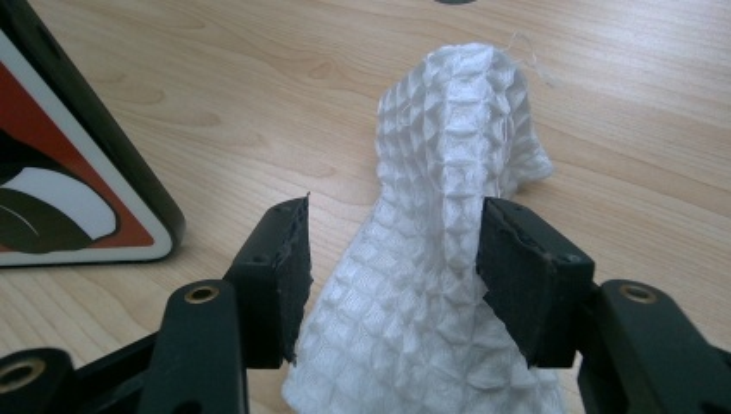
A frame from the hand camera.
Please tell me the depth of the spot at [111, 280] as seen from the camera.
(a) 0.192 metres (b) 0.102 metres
(a) 0.192 metres
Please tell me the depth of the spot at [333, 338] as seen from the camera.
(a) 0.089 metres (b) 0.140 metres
(b) 0.140 metres
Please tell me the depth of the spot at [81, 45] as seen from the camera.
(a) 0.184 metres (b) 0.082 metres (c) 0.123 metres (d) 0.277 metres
(d) 0.277 metres
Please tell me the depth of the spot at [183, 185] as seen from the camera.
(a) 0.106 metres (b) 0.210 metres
(b) 0.210 metres
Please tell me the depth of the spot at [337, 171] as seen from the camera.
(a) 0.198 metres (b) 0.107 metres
(a) 0.198 metres
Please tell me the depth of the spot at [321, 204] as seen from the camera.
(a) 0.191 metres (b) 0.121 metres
(a) 0.191 metres
